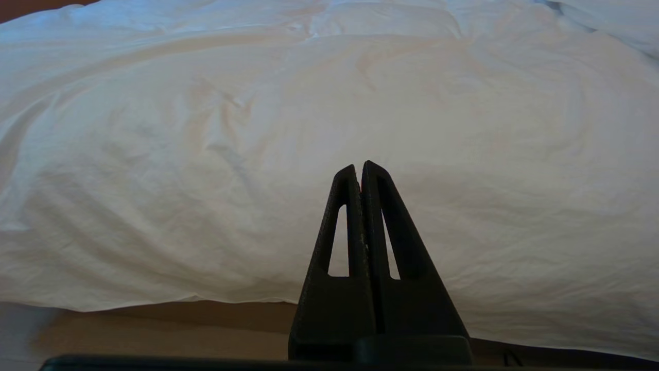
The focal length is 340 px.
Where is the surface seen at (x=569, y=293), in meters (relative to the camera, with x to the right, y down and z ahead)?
(0.249, 0.107, 0.349)

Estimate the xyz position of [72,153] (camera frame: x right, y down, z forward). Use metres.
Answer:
(-0.316, -0.046, 0.407)

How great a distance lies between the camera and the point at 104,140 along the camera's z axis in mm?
410

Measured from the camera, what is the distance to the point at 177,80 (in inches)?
18.56

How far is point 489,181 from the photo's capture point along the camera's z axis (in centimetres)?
34.6

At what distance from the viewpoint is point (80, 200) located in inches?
15.92

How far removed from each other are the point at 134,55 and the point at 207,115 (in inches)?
9.37

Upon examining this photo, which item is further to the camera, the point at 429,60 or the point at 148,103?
the point at 429,60

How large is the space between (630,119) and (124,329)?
1033 millimetres

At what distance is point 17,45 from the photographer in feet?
1.871

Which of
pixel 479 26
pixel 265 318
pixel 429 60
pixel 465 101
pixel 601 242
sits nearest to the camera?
pixel 601 242

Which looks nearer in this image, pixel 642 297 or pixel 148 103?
pixel 642 297

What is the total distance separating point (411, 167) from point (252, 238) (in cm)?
18.9

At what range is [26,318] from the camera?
0.840 meters

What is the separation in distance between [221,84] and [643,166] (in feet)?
1.653

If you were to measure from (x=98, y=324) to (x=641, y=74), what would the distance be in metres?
1.153

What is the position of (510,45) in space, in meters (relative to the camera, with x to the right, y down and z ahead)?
(0.296, -0.241, 0.549)

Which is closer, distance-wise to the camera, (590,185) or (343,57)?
(590,185)

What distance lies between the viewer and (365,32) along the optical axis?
0.670m

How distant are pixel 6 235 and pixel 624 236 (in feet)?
2.291

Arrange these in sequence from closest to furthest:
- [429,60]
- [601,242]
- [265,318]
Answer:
[601,242] < [429,60] < [265,318]

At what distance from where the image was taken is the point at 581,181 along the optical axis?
337mm

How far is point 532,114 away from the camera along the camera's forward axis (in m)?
0.377
